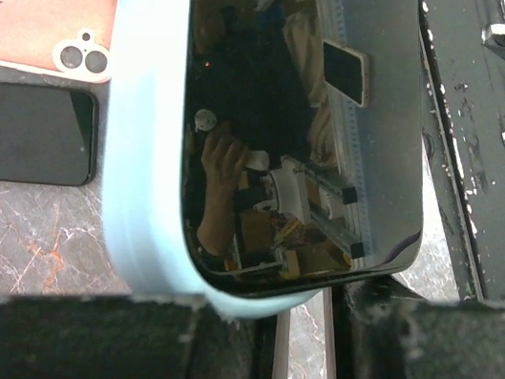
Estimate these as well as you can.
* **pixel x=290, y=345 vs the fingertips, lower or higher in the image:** lower
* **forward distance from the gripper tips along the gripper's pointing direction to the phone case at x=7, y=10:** 19 cm
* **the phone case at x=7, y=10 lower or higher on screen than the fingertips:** higher
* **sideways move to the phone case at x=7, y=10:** 22 cm left
